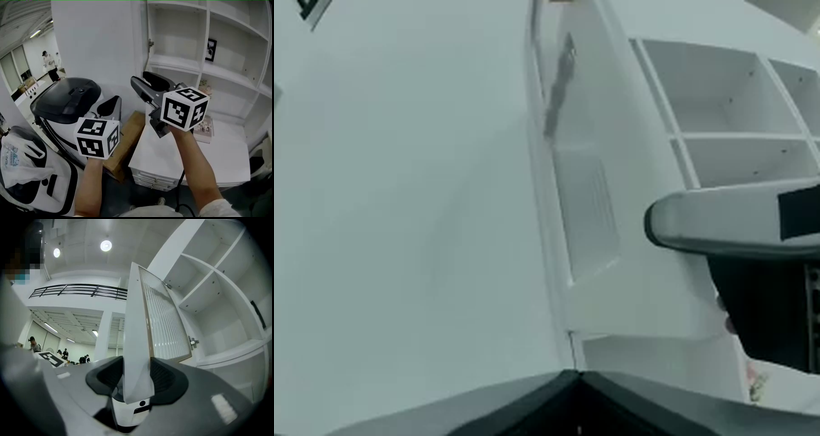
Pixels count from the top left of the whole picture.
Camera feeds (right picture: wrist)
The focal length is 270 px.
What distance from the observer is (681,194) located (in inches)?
4.52

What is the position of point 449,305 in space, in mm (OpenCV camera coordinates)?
(-239, 209, 633)

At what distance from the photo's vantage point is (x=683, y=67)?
0.685 meters

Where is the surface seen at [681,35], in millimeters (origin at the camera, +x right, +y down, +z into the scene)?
(548, -786, 966)

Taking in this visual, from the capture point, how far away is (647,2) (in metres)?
1.053

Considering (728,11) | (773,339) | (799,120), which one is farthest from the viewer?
(728,11)

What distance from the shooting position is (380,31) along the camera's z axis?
3.365ft

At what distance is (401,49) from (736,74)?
47.89 inches

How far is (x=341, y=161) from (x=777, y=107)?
4.333 ft

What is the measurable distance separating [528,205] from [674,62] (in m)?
0.574

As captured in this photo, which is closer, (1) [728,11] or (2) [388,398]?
(2) [388,398]

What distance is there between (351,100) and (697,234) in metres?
1.196

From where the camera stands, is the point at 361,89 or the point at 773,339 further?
the point at 361,89

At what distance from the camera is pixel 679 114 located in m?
0.810

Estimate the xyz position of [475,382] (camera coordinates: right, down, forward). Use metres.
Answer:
(-0.174, 0.382, 0.569)

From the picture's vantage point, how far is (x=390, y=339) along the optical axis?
60.7 cm

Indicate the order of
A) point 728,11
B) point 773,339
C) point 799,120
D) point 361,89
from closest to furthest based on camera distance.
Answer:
1. point 773,339
2. point 799,120
3. point 361,89
4. point 728,11

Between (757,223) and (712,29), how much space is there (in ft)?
4.674

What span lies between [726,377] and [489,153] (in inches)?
30.68

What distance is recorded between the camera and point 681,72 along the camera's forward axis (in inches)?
27.73

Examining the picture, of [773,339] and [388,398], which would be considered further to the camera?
[388,398]

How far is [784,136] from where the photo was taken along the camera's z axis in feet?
1.689

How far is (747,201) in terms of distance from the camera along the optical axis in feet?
0.315
